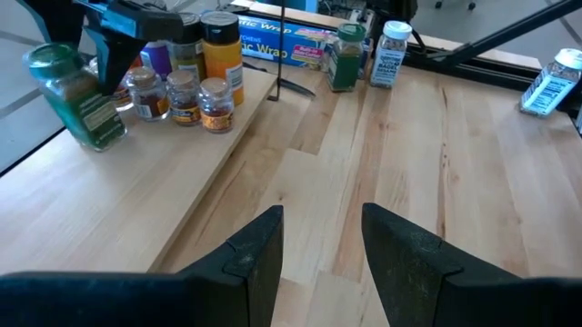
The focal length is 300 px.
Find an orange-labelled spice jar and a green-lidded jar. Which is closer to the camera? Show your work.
Orange-labelled spice jar: at (221, 44), depth ≈ 34.0 cm
Green-lidded jar: at (85, 110), depth ≈ 29.3 cm
Depths: 29.3 < 34.0
Answer: green-lidded jar
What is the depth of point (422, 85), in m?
0.570
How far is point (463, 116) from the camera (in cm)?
51.2
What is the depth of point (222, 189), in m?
0.366
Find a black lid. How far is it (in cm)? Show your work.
Location: (219, 21)
Edge pixels: (204, 29), (238, 25)
Apparent span = √((238 - 204)² + (29 - 25)²) = 34 px
Actual span ≈ 3.9 cm
Depth = focal length × actual span / apparent span = 300 × 3.9 / 34 = 34.4 cm
